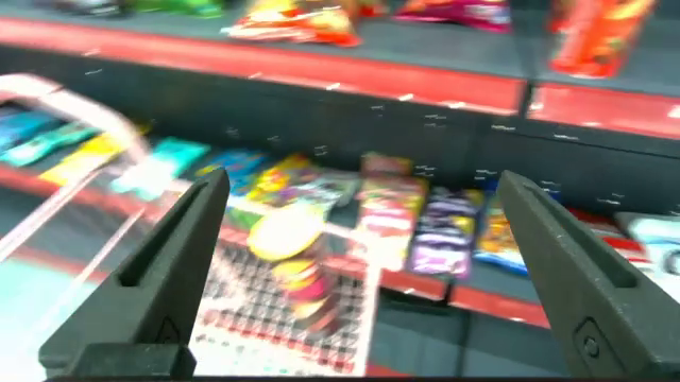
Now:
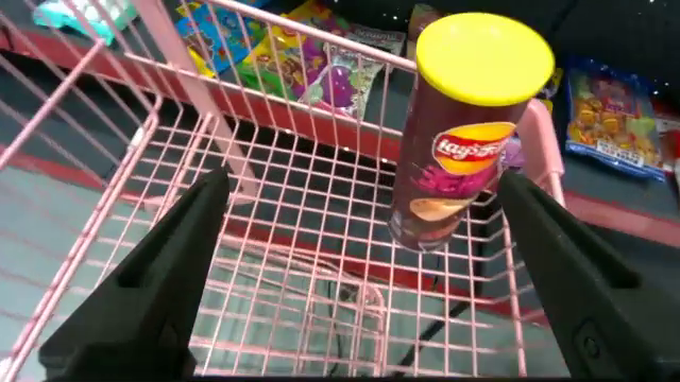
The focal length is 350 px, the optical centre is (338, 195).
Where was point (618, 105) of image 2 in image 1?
hidden
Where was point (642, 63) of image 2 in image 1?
[549, 182]
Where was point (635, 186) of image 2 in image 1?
hidden
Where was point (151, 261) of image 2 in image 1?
on the gripper
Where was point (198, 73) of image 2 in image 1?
hidden
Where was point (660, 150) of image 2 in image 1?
hidden
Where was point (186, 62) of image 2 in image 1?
hidden
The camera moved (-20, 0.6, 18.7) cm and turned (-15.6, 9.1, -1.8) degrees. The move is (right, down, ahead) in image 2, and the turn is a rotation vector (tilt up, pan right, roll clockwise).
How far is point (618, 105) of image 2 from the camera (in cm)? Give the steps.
Match in image 1: hidden, so can't triangulate
Estimated depth ≈ 58.3 cm
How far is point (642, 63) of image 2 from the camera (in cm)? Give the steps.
Match in image 1: (549, 182)
Lens distortion: small
With the camera's turn undone = (549, 182) rotated by (15.6, -9.1, 1.8) degrees = (488, 94)
Parallax in x = 488 - 642 = -154 px
Pixels from centre = 488 - 338 = 150 px
Depth = (focal length × move right - pixels from centre × move ahead) / parallax = (350 × (-20) - 150 × 18.7) / (-154) = (-7000 - 2805) / (-154) = -9805 / (-154) = 63.7 cm
